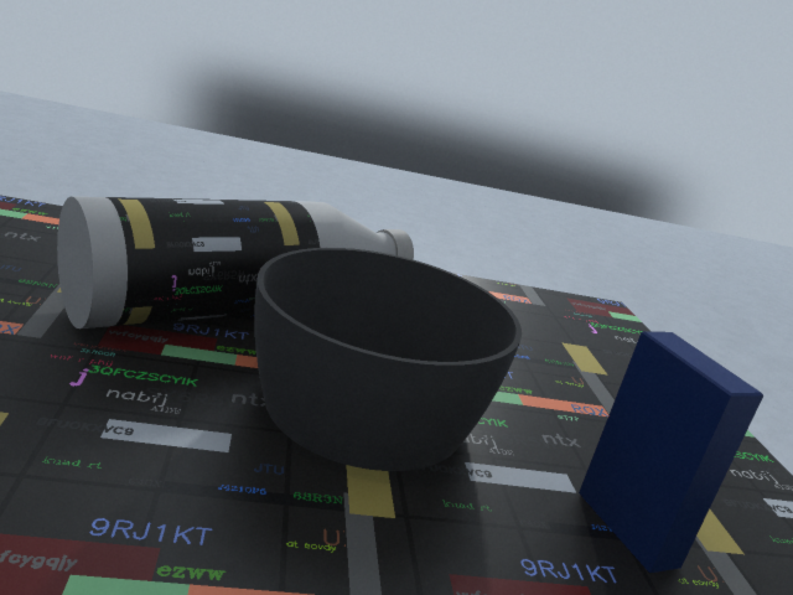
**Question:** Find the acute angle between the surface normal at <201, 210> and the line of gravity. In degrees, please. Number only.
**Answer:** 14

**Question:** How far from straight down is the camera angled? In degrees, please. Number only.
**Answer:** 68

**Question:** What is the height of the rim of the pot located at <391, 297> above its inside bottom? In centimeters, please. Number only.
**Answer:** 5.5

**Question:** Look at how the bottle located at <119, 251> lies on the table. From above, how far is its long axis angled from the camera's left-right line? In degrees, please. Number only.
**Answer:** 37

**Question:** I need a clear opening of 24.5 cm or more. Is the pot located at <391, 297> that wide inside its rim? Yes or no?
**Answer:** no

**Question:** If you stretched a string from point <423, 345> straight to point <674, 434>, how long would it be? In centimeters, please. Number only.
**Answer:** 14.5

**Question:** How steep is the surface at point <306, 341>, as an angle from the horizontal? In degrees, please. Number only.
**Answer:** 88

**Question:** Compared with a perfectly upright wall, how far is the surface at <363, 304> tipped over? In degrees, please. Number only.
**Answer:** 11

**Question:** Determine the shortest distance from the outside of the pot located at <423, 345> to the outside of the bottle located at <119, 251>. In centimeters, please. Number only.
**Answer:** 2.2

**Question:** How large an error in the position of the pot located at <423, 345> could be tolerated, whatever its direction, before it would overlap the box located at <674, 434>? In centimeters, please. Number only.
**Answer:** 4.4

